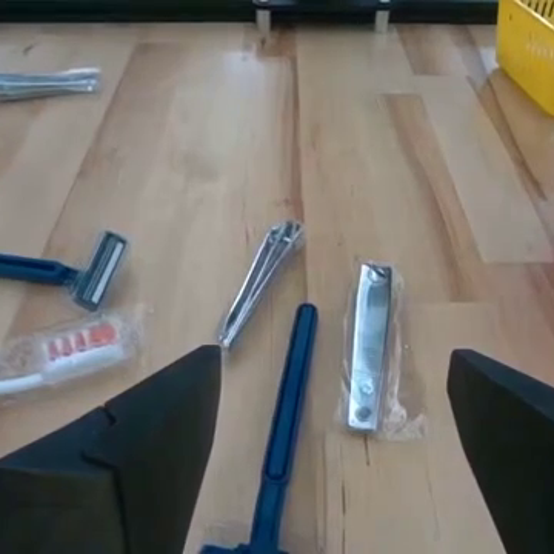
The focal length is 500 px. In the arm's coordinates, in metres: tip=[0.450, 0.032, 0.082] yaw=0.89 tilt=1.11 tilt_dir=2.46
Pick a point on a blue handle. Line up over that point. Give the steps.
Blue handle: at (5, 266)
Where the gripper would land: (325, 509)
Offset right in the image ~ -0.153 m
Offset up in the image ~ 0.109 m
Image right, in the arm's axes = (cos(yaw), sin(yaw)) = (cos(0.89), sin(0.89)) = (0.629, 0.777)
Image up, in the arm's axes = (-sin(yaw), cos(yaw)) = (-0.777, 0.629)
Move = offset right * image right + offset up * image up = -0.153 * (0.629, 0.777) + 0.109 * (-0.777, 0.629) = (-0.181, -0.050) m
New position = tip + move = (0.450, 0.032) + (-0.181, -0.050) = (0.269, -0.018) m
Length of the move = sqrt((-0.181)**2 + (-0.050)**2) = 0.188 m
Lined up before moving (within 0.02 m)? 0.188 >= 0.02, so no
